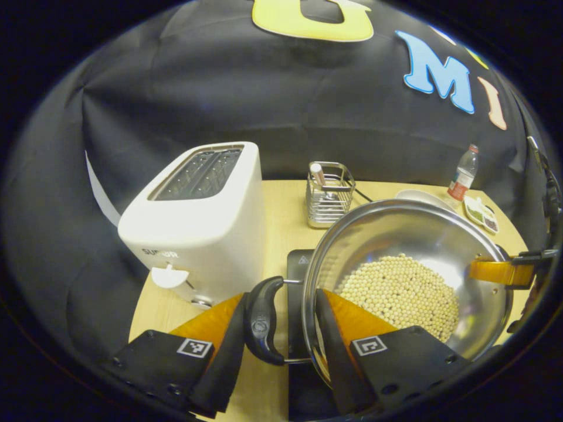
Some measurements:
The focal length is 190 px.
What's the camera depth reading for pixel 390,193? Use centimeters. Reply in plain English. I'd say 46.5 centimeters.
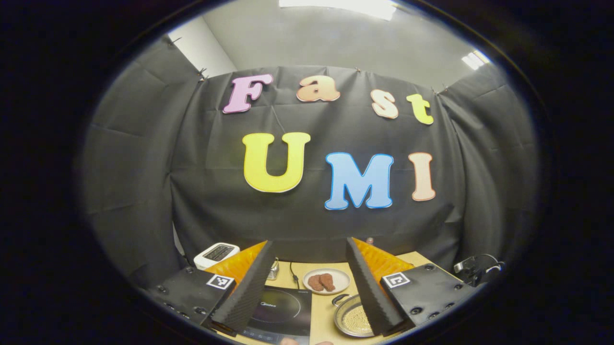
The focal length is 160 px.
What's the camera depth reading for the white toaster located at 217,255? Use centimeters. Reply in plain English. I'd say 47.2 centimeters.
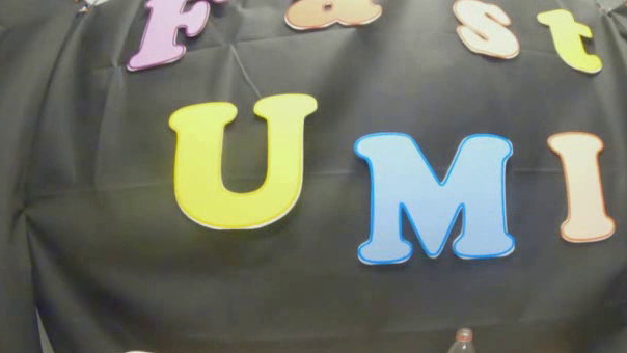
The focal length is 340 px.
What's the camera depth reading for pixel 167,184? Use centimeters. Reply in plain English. I'd say 73.9 centimeters.
